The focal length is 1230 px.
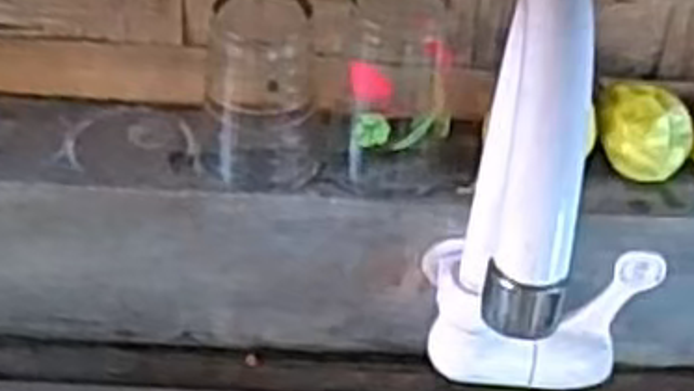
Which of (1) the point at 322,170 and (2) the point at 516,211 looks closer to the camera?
(2) the point at 516,211

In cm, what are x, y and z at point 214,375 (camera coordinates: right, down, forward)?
(-7.6, 10.3, 70.0)

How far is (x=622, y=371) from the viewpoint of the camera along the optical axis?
715 mm

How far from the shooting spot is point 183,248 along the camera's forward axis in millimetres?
656

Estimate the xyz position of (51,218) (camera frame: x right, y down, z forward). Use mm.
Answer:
(-157, 12, 647)

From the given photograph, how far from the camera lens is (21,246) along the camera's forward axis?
0.67 meters

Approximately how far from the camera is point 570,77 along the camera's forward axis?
0.36 meters

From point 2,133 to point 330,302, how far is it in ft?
0.66

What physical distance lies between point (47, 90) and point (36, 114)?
0.061ft

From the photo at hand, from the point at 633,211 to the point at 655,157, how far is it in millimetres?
33

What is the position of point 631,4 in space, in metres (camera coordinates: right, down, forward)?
(0.150, -0.101, 0.658)

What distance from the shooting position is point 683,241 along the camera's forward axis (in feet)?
2.13

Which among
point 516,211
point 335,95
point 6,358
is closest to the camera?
point 516,211

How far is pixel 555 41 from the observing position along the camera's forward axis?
36.6cm

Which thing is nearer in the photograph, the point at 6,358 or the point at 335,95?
the point at 335,95

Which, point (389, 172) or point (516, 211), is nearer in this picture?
point (516, 211)

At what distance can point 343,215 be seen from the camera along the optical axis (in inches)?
25.35

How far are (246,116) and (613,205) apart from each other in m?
0.20

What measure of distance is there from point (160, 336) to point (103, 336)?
40 mm

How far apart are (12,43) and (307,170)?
0.593ft

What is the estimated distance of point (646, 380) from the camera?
0.71 m

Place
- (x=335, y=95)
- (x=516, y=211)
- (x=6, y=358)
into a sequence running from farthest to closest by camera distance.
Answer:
(x=6, y=358), (x=335, y=95), (x=516, y=211)

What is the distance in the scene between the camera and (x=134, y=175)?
0.65m
